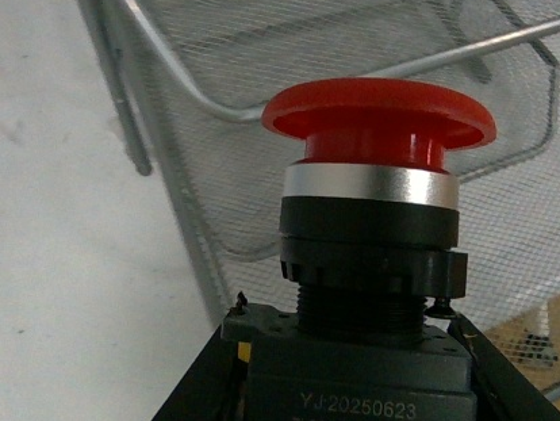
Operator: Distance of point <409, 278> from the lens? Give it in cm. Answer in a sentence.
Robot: Along the camera's viewing axis, point <409, 278> is 7.6 centimetres out.
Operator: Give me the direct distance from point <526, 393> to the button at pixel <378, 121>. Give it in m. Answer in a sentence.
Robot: Between point <526, 393> and the button at pixel <378, 121>, the distance is 0.044 metres.
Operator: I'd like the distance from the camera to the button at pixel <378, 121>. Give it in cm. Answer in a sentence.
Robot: From the lens, the button at pixel <378, 121> is about 7.9 centimetres away.
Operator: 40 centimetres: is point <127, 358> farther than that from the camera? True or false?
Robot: False
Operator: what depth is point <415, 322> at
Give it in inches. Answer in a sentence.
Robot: Relative to the camera, point <415, 322> sits at a depth of 3.2 inches.
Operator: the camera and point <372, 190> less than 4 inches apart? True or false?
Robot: True
